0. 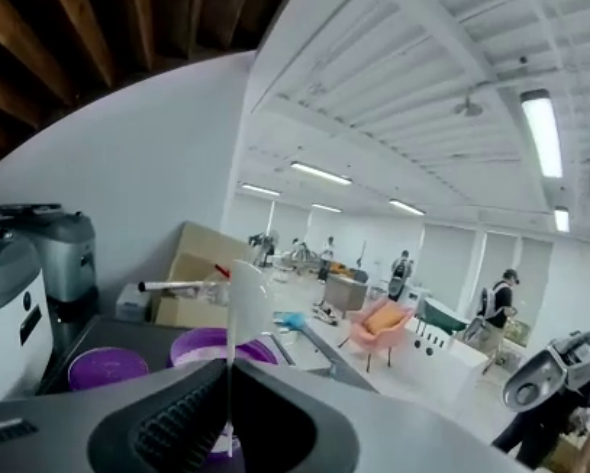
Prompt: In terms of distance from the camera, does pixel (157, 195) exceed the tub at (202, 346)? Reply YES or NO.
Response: YES.

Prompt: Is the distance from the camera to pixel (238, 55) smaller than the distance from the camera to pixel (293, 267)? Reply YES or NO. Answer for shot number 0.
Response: YES.

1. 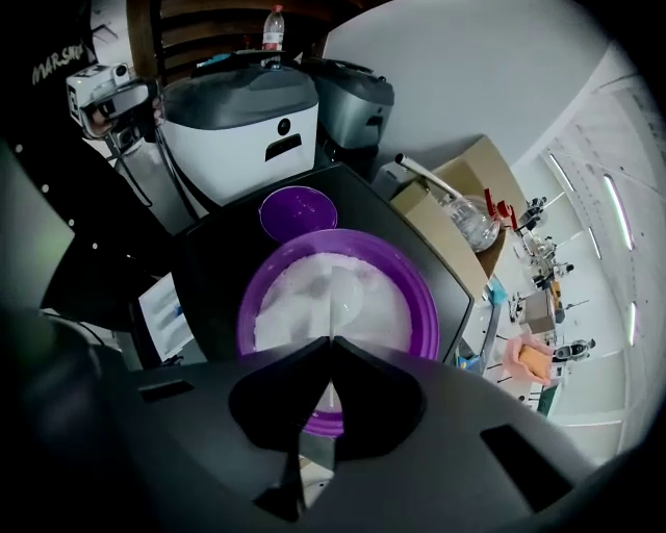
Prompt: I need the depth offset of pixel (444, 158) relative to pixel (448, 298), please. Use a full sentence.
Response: In this image, pixel (444, 158) is behind pixel (448, 298) by roughly 0.51 metres.

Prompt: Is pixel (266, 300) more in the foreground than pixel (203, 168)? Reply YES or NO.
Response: YES.

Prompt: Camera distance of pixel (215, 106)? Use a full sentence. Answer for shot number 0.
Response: Pixel (215, 106) has a depth from the camera of 1.35 metres.

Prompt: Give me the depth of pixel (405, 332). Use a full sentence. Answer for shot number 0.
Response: The distance from the camera to pixel (405, 332) comes out to 2.79 metres.

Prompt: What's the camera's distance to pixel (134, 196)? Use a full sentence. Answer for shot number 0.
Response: The depth of pixel (134, 196) is 1.15 metres.

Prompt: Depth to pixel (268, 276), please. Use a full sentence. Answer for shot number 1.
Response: As far as I can tell, pixel (268, 276) is 0.12 metres from the camera.

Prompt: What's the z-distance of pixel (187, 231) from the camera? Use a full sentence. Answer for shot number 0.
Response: As far as I can tell, pixel (187, 231) is 1.31 metres from the camera.

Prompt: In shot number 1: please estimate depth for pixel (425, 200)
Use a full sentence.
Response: The distance from the camera to pixel (425, 200) is 0.50 metres.

